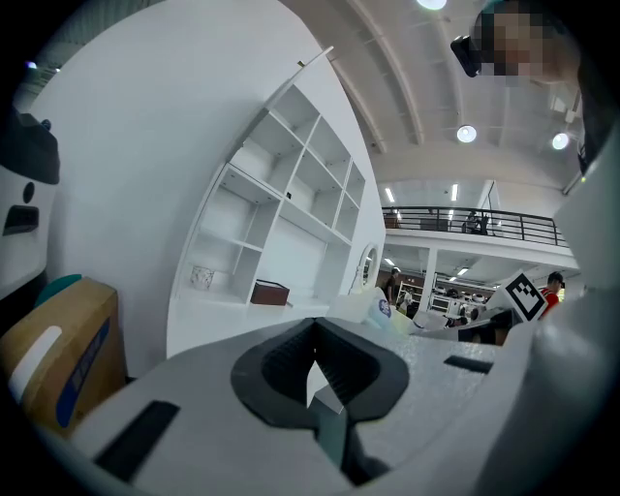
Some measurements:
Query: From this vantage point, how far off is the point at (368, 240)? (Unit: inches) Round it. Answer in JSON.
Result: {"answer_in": 81}
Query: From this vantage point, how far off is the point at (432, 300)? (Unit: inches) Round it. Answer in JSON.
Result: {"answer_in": 129}
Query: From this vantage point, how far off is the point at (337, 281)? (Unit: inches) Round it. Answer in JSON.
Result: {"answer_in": 45}
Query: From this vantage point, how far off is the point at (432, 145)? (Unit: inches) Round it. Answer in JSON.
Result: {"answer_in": 117}
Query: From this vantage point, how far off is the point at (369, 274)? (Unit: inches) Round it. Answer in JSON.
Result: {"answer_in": 89}
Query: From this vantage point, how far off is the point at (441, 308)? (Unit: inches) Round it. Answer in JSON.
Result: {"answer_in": 125}
